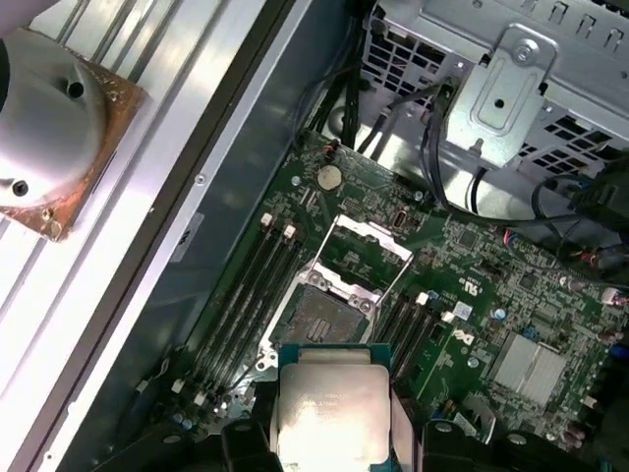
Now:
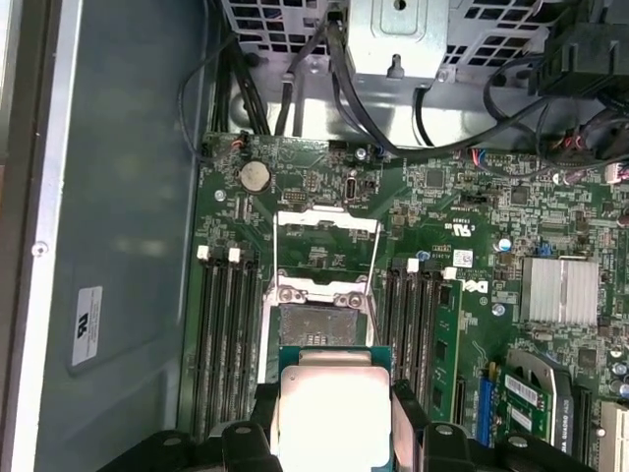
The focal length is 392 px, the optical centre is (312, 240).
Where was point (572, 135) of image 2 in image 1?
[590, 252]
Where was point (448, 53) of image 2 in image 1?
[520, 148]
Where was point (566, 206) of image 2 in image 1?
[561, 305]
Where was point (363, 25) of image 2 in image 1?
[465, 107]
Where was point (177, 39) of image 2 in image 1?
[321, 53]
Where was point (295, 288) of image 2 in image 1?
[323, 277]
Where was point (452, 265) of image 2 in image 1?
[452, 312]
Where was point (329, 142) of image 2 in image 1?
[398, 176]
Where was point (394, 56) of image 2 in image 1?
[479, 140]
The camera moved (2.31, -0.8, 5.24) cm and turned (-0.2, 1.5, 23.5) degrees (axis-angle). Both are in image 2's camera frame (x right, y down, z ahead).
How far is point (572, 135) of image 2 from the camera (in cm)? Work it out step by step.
Same point in image 1: (590, 252)
Lens distortion: small
Corrected for the turn = (590, 252) rotated by (0.2, -1.5, -23.5) degrees = (557, 143)
Disparity in x = 557 - 572 = -15 px
Pixels from centre = 557 - 312 = 245 px
Depth = (focal length * move right - pixels from centre * move ahead) / disparity = (392 * 2.31 - 245 * 5.24) / (-15) = (905.52 - 1283.8) / (-15) = -378.28 / (-15) = 25.2 cm
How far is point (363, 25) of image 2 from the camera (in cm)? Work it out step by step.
Same point in image 1: (465, 107)
Lens distortion: small
Corrected for the turn = (465, 107) rotated by (0.2, -1.5, -23.5) degrees = (388, 59)
Disparity in y = 59 - 25 = 34 px
Pixels from centre = 59 - 240 = -181 px
Depth = (focal length * move down - pixels from centre * move ahead) / disparity = (392 * (-0.8) - (-181) * 5.24) / 34 = (-313.6 - (-948.44)) / 34 = 634.84 / 34 = 18.7 cm
